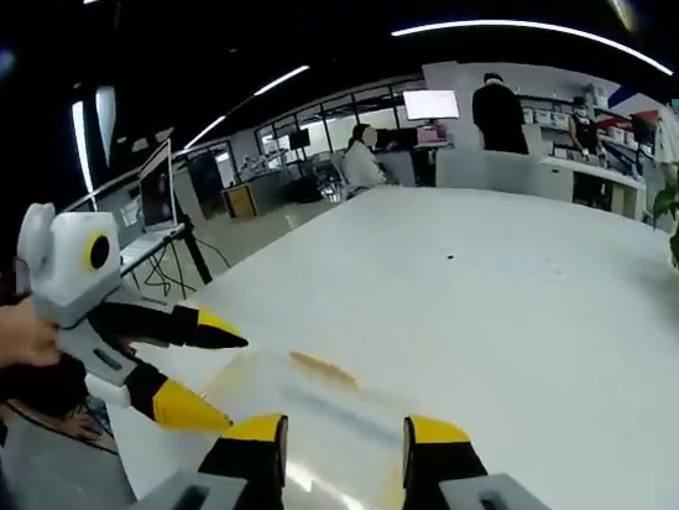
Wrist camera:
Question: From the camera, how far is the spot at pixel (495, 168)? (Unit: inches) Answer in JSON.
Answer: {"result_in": 32.2}

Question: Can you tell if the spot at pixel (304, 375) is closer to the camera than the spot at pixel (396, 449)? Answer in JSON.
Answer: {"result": false}

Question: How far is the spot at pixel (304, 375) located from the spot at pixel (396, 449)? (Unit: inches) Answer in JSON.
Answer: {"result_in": 5.4}

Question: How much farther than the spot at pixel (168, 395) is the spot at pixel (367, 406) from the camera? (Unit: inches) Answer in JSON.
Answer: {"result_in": 4.5}

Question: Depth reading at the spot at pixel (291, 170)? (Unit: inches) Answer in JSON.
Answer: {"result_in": 185.8}

